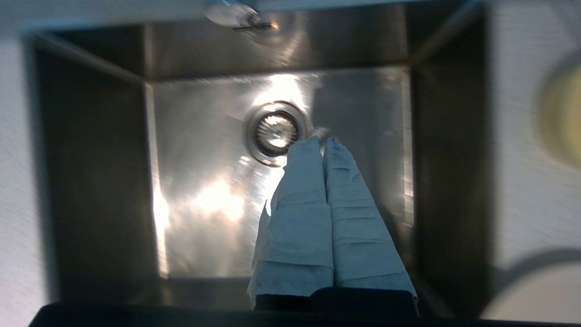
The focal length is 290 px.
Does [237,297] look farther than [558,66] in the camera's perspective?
Yes

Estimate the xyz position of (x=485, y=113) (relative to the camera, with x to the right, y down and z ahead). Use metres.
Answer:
(0.193, -0.052, 0.289)

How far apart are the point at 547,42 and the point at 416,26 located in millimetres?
125

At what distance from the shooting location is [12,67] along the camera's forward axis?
0.309m

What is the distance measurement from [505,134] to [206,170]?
0.438 metres

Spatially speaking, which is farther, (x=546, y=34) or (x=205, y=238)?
(x=205, y=238)

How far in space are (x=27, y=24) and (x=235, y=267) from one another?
0.449 meters

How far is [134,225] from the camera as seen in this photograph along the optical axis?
482 mm

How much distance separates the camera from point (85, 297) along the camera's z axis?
37.6cm

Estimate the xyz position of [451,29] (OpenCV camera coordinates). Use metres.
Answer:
(0.180, -0.154, 0.328)

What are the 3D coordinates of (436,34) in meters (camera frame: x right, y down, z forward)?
(0.177, -0.160, 0.356)

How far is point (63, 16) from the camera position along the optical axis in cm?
29.7

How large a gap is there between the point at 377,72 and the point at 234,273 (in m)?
0.439

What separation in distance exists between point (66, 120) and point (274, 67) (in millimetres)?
296

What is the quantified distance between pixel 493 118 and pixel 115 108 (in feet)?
1.638

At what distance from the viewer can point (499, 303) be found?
300mm

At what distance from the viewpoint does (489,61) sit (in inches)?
10.92

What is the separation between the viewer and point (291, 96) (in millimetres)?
502

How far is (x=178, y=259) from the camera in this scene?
1.785 ft

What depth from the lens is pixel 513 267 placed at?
296 millimetres

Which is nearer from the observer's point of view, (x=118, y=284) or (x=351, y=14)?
(x=351, y=14)
